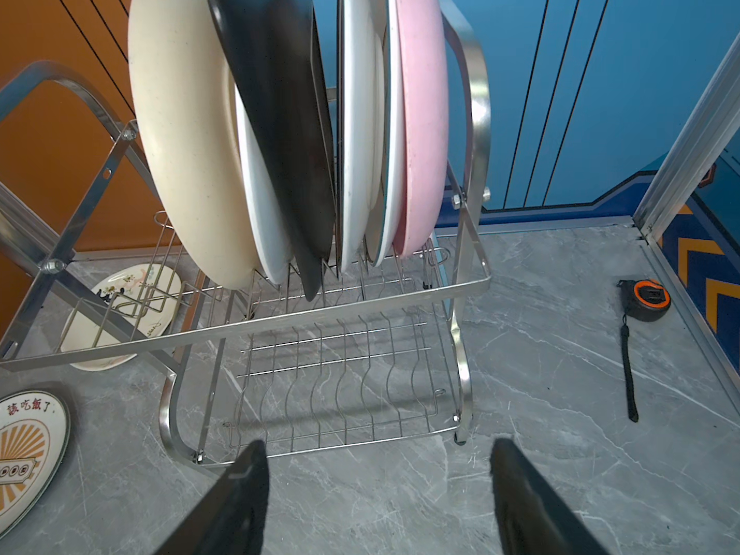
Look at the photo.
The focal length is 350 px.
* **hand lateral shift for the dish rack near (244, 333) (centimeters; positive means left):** 8
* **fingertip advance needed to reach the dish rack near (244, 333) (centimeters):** 10
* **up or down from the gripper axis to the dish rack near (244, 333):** down
